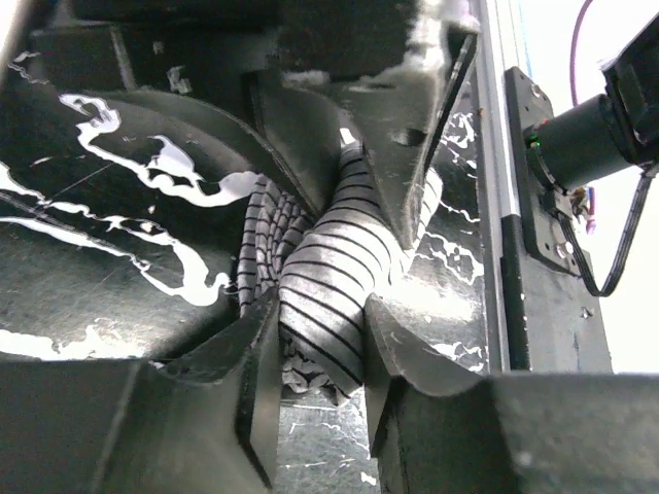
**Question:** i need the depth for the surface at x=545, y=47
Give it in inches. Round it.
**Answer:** 19

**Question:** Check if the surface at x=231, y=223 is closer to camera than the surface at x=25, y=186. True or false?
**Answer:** False

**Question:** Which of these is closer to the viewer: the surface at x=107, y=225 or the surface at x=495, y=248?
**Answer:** surface at x=107, y=225

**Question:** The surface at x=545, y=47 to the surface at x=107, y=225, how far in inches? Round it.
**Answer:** 21

